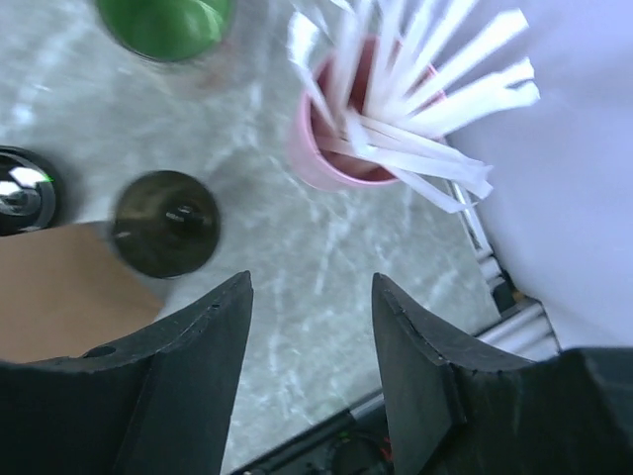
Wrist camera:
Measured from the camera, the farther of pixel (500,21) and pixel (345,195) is pixel (345,195).
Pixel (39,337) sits 23.3 cm from the camera.
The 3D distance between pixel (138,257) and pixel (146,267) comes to 1.1 cm.
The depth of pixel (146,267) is 32.4 cm.
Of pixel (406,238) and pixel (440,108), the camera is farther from pixel (406,238).
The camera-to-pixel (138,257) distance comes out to 32.6 cm.
